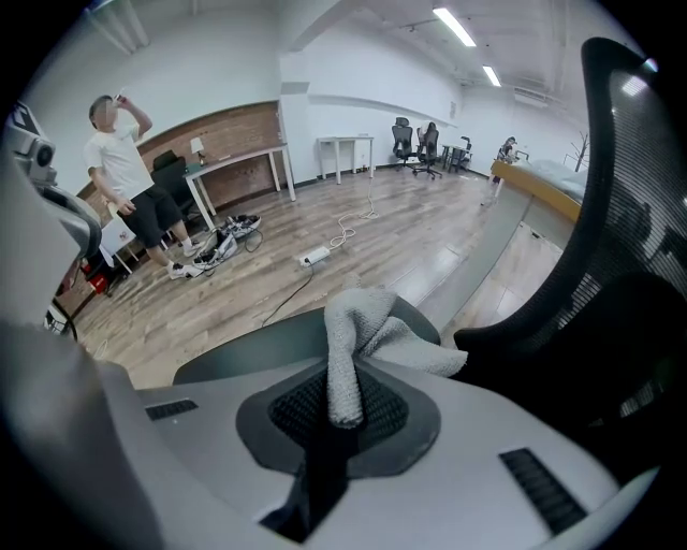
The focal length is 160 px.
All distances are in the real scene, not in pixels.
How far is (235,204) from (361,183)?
6.723 feet

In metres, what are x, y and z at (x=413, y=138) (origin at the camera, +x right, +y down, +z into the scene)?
(1.534, -3.133, 2.847)

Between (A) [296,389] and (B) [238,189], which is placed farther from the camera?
(B) [238,189]

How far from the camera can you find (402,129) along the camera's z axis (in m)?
2.484

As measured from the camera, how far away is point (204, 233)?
1607mm

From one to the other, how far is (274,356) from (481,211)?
2680 millimetres

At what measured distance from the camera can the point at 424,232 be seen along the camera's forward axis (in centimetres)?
135.1

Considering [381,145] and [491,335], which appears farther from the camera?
[381,145]

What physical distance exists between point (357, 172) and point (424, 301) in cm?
310.4

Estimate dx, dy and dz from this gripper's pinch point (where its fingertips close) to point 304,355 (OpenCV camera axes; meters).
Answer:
(-0.023, 0.004, 0.002)

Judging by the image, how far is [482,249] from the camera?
25.0cm

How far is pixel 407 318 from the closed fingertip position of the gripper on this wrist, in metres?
0.071

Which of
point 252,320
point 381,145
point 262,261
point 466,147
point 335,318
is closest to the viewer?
point 335,318

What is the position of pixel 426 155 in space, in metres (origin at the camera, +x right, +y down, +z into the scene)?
(1.595, -2.398, 2.569)

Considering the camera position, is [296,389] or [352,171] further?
[352,171]

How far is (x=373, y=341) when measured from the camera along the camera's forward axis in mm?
111

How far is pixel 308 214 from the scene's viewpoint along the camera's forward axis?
1.674 m

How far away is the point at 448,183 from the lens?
2.599 meters

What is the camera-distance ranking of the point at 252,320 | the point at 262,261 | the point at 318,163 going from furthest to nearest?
the point at 318,163
the point at 262,261
the point at 252,320

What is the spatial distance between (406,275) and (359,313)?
37.97 inches

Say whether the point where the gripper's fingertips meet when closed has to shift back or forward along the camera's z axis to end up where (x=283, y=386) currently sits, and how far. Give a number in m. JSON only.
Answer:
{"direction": "back", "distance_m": 0.042}

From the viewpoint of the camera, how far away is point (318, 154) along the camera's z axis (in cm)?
229.7

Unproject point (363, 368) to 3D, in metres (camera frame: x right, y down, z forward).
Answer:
(0.010, 0.054, 0.087)

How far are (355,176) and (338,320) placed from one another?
10.616 feet

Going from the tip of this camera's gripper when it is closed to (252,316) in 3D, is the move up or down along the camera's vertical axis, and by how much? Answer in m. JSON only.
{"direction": "down", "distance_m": 0.175}

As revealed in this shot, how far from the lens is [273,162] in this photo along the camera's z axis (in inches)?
80.37

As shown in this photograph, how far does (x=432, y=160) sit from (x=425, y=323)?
12.613 ft
